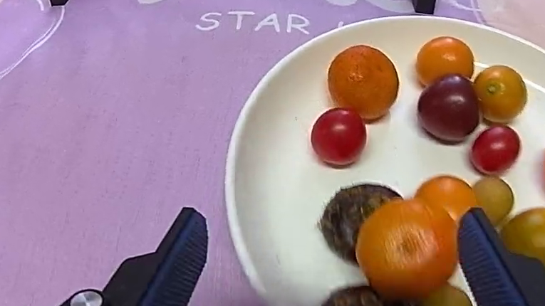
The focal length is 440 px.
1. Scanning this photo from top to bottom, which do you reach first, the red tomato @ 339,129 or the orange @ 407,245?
the red tomato
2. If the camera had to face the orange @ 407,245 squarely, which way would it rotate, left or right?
right
